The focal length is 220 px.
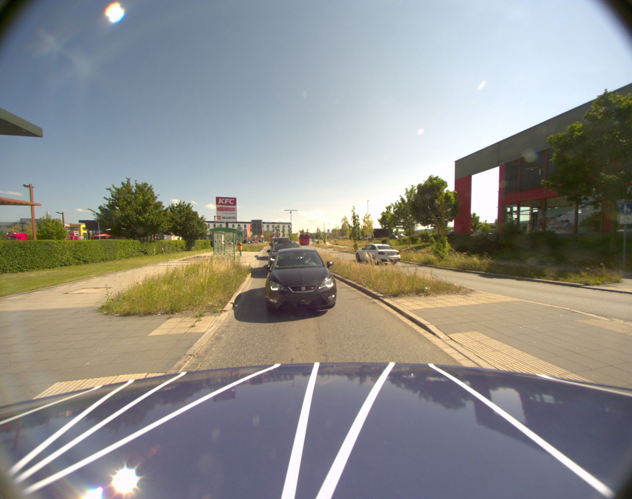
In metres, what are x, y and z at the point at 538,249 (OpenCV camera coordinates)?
(16.48, -0.21, 16.55)

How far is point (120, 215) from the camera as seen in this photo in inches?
681

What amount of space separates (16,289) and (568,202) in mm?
28050

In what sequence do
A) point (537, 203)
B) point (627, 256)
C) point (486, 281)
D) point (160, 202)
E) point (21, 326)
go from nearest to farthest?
point (21, 326), point (486, 281), point (627, 256), point (160, 202), point (537, 203)

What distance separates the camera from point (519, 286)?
27.5 feet

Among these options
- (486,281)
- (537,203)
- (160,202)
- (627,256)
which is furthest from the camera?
(537,203)

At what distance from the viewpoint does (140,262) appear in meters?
15.0

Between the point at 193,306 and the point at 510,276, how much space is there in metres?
12.4

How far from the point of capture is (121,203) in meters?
17.9

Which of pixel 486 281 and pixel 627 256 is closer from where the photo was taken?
pixel 486 281

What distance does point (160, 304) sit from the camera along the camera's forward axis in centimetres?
517

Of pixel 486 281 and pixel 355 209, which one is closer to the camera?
pixel 486 281

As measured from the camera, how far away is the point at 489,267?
37.0ft

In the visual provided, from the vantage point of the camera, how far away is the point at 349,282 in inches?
336

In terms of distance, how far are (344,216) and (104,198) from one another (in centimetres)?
4533

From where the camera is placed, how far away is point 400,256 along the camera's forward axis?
14.1 m

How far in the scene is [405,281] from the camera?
7.14m

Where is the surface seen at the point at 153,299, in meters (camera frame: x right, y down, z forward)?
(-4.13, 1.20, 5.58)

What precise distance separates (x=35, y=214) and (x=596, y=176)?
38.2 metres

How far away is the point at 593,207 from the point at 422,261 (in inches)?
372

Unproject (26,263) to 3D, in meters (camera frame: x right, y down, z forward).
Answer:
(-12.92, 0.52, 9.87)

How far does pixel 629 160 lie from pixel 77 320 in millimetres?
22319

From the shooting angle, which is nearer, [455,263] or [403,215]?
[455,263]
